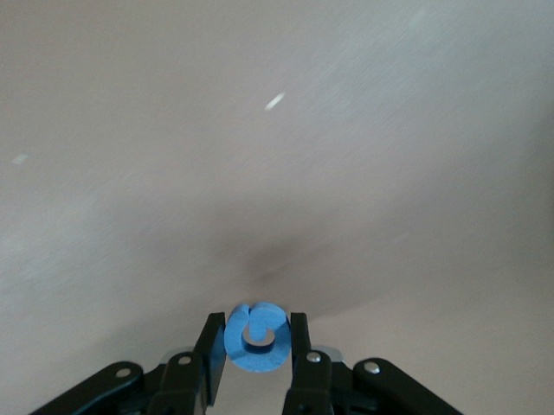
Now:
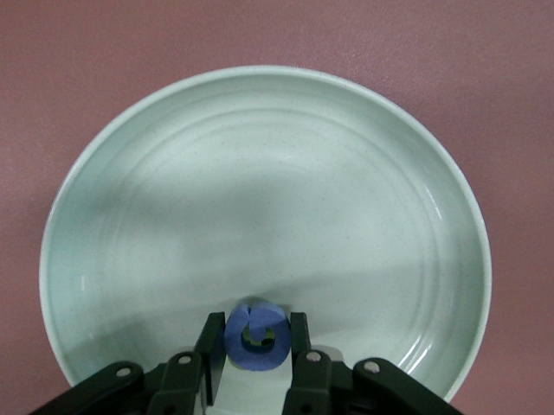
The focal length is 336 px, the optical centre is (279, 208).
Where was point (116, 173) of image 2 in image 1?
out of view
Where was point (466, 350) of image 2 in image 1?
out of view
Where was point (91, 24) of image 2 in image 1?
out of view
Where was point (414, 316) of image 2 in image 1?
out of view
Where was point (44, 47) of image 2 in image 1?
[530, 14]
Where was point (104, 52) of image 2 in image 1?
out of view
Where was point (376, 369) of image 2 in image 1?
on the gripper
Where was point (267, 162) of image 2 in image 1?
out of view
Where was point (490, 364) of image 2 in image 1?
out of view
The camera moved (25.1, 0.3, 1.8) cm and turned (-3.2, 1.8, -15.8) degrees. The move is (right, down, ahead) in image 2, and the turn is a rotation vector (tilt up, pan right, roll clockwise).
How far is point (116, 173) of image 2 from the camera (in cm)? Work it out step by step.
Same point in image 1: out of view, so can't triangulate
Depth by eye ≈ 14.8 cm
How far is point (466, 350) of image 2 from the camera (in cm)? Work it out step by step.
Same point in image 1: out of view, so can't triangulate
Depth by eye ≈ 14.9 cm
